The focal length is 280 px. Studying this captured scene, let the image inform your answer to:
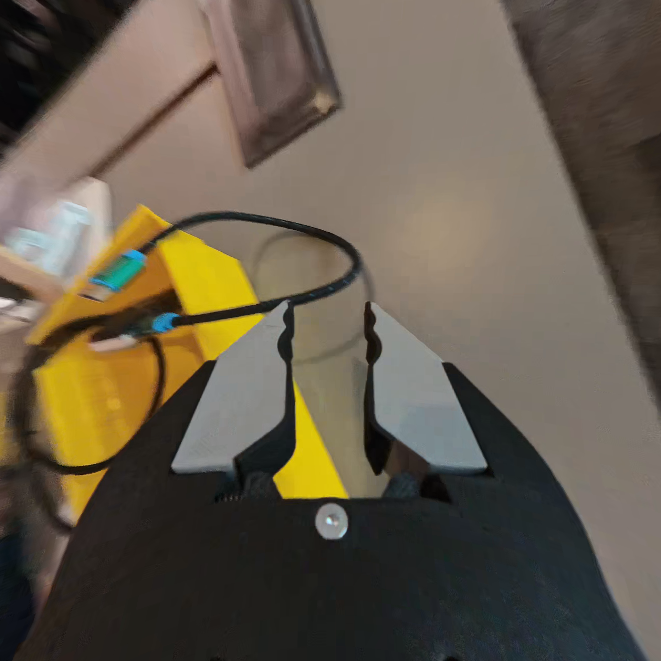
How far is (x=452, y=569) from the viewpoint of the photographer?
4.4 centimetres

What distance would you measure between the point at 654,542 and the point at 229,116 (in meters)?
0.498

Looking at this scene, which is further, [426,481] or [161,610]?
[426,481]

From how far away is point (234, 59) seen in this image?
29.2 cm

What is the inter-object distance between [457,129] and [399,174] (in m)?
0.050

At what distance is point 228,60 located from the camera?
0.967ft

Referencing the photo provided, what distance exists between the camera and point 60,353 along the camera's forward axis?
0.292 metres

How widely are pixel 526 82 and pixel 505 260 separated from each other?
12.7 centimetres

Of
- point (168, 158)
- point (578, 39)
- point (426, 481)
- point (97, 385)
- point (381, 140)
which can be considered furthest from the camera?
point (578, 39)

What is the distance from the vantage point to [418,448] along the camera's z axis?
6.6 centimetres

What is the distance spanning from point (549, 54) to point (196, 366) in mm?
1226

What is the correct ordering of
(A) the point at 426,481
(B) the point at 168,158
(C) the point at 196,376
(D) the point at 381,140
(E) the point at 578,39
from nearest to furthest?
(A) the point at 426,481, (C) the point at 196,376, (D) the point at 381,140, (B) the point at 168,158, (E) the point at 578,39

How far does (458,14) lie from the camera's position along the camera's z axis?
0.216 meters

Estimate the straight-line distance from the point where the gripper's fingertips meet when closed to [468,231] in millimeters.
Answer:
135

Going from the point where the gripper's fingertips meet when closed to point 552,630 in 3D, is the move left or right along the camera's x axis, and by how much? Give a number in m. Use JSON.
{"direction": "right", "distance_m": 0.031}

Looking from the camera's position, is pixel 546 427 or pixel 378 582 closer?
pixel 378 582

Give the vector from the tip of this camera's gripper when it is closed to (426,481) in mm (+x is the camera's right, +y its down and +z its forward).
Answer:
(22, 49, -89)

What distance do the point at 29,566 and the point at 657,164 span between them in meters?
1.610

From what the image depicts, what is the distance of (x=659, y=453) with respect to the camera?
166 mm

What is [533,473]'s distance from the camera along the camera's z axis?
0.062 metres

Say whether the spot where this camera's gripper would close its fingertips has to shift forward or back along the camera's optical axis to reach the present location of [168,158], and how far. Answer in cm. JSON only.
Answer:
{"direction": "forward", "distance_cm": 19.7}

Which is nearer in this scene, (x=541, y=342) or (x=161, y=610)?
(x=161, y=610)

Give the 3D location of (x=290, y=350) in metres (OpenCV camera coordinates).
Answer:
(-0.017, 0.008, 0.115)

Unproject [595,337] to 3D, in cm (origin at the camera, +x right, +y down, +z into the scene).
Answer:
(17.1, 0.5, 17.9)

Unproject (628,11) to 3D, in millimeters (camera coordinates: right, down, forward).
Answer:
(770, -825, 718)

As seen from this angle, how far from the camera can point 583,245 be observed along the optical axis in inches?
7.21

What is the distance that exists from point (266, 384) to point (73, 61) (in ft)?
9.891
